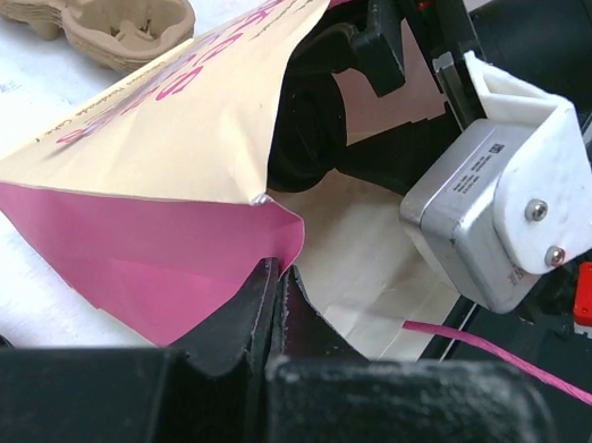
> Straight-line distance, the spot at (55, 82) to the spot at (281, 338)?
(A) 20cm
(B) 44cm
(C) 30cm
B
> The spot at (2, 240) is further than the spot at (347, 22) by how much?
(A) 76cm
(B) 18cm
(C) 157cm
(D) 37cm
B
> Which of the two, the spot at (281, 338) or the spot at (60, 82), is further from the camera?
(A) the spot at (281, 338)
(B) the spot at (60, 82)
B
> how far is the spot at (347, 22) from the spot at (2, 240) in real life
(A) 22cm
(B) 32cm
B
> Nearer to camera: the spot at (445, 201), or the spot at (55, 82)?
(A) the spot at (445, 201)
(B) the spot at (55, 82)
A
> Looking at this photo, what's the depth of the spot at (368, 61)?
(A) 65cm
(B) 141cm
(C) 30cm
(D) 14cm
D
